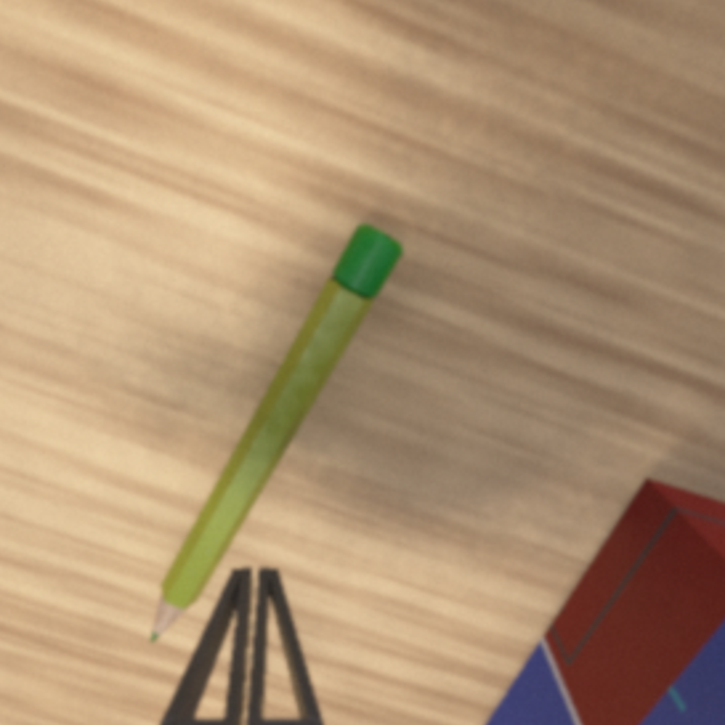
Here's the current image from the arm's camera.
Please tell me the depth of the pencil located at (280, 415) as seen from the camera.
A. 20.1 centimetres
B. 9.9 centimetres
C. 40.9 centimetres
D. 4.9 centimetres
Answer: B.
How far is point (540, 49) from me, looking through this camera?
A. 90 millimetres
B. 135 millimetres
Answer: A.
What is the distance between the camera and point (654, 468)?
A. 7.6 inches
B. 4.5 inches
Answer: B.
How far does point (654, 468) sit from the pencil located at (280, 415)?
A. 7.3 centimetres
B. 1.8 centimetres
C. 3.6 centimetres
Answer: A.
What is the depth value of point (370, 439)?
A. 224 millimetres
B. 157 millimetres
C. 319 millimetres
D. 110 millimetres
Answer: D.
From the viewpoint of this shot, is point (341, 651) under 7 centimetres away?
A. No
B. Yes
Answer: A.
